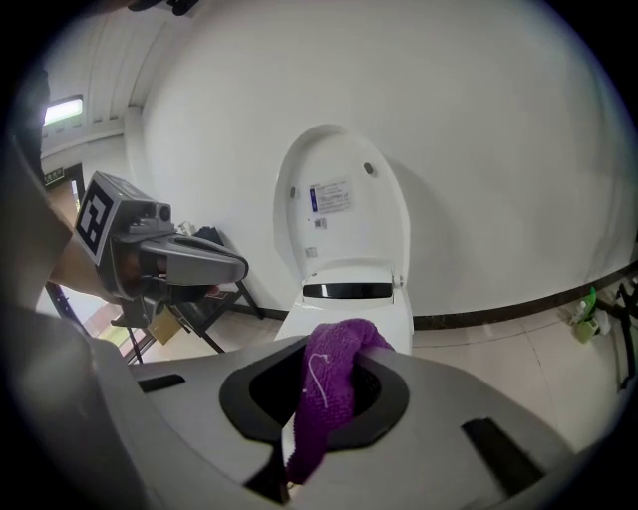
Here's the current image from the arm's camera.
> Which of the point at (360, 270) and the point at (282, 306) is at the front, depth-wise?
the point at (360, 270)
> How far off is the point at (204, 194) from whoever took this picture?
81.2cm
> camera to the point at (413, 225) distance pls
50.4cm
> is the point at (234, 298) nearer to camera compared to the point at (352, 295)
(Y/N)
N
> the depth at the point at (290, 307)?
99.9cm
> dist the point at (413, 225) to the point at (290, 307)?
87.7cm
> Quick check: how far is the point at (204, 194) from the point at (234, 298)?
75.8cm
